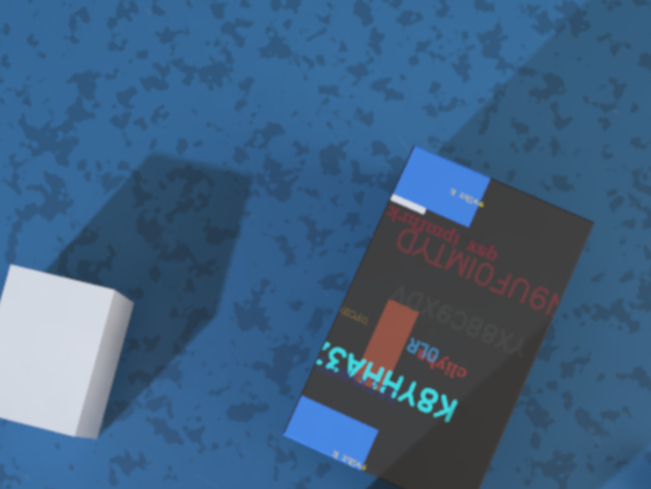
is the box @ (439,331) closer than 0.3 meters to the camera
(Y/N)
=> N
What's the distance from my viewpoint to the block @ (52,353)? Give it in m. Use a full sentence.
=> From the viewpoint of this photo, the block @ (52,353) is 0.587 meters away.
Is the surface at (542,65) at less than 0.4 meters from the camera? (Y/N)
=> N
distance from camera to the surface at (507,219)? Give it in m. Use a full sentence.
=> The distance from the camera to the surface at (507,219) is 0.566 meters.
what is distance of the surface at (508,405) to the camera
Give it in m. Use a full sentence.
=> In this image, the depth of the surface at (508,405) is roughly 0.553 meters.
